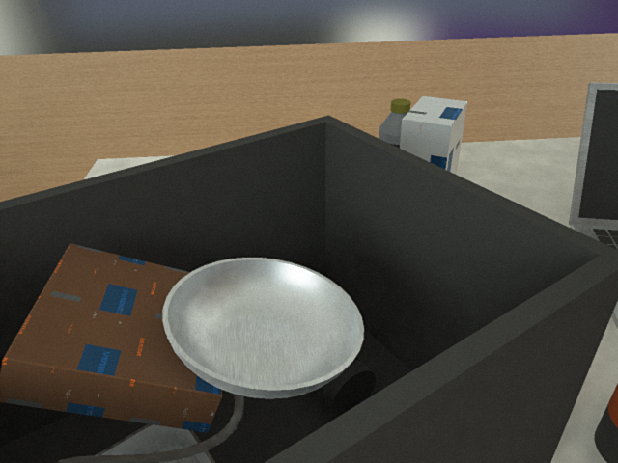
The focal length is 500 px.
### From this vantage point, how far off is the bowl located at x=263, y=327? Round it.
35 cm.

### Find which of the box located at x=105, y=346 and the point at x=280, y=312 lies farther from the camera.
The point at x=280, y=312.

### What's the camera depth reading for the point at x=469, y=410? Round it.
25 cm.

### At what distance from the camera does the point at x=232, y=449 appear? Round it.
43 cm.

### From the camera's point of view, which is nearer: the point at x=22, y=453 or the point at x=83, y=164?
The point at x=22, y=453.

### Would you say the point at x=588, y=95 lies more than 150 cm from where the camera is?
No.

